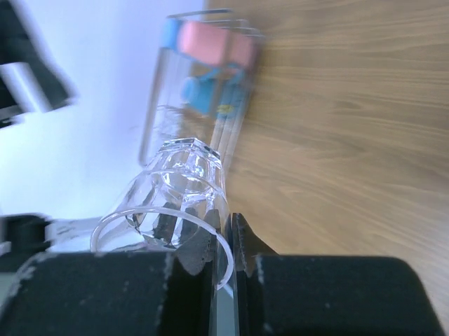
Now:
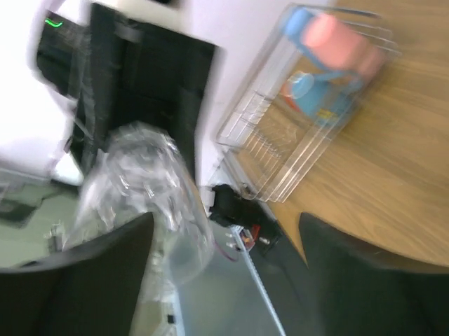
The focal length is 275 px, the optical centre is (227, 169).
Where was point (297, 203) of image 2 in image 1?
[234, 197]
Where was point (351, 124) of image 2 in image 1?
[251, 109]
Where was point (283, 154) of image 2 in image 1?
hidden
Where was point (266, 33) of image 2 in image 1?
[156, 48]
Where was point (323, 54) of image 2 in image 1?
[198, 56]
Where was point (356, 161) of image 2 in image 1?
[264, 141]
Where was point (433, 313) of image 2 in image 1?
on the gripper
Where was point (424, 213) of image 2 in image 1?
[325, 169]
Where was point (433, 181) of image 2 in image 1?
[323, 138]
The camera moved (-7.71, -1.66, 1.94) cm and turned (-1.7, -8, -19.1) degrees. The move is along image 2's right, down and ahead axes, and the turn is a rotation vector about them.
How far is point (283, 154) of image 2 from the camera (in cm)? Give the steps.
In image 1: hidden, so can't triangulate
Estimated depth ≈ 69.6 cm
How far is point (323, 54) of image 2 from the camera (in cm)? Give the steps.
In image 1: (198, 56)
Lens distortion: small
Without the rotation = (198, 56) rotated by (1.7, 8, 19.1) degrees = (276, 49)
Disparity in x = 276 − 323 = -47 px
Pixels from centre = 276 − 227 = 49 px
Depth = (focal length × move right − pixels from centre × move ahead) ÷ disparity = (275 × (-7.71) − 49 × 1.94) ÷ (-47) = (-2120.25 − 95.06) ÷ (-47) = -2215.31 ÷ (-47) = 47.1 cm
